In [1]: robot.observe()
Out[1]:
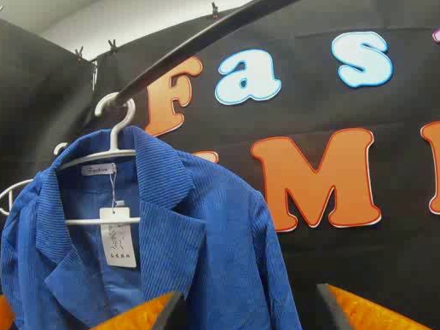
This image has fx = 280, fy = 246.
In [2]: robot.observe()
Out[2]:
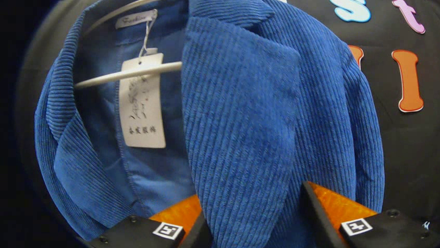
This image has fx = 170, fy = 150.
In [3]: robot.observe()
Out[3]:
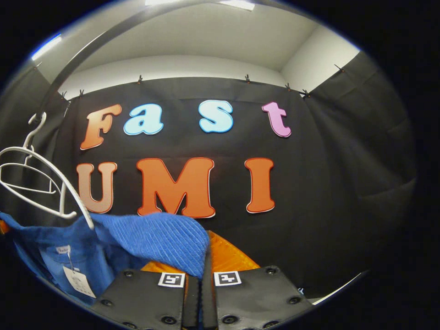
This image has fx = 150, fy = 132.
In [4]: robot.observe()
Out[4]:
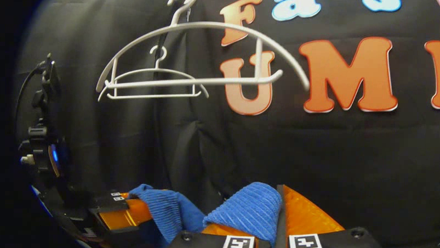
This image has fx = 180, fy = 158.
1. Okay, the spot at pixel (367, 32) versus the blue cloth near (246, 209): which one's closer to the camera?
The blue cloth near (246, 209).
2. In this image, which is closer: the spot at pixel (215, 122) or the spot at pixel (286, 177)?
The spot at pixel (286, 177).
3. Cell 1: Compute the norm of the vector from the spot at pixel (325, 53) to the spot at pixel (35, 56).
128.8cm.
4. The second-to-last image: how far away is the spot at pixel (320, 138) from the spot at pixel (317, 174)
33.0cm.
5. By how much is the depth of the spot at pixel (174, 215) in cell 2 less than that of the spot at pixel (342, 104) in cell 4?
46.0cm.
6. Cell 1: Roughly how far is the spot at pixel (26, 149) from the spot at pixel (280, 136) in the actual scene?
102.7cm.
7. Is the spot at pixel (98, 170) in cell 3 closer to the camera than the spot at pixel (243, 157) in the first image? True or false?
True.
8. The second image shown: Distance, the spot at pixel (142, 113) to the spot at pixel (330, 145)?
16.5cm.
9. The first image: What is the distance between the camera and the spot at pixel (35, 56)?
98.9cm.
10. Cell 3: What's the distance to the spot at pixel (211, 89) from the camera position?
88.7cm.
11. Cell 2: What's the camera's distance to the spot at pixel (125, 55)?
14.9cm.
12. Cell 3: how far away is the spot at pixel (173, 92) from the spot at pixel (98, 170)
74.6cm.
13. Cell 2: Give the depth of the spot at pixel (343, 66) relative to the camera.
11.4cm.
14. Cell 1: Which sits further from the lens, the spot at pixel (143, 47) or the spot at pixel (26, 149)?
The spot at pixel (143, 47).
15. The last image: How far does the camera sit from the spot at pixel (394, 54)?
36.0cm.
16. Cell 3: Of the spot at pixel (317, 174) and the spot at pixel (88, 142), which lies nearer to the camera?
The spot at pixel (88, 142).
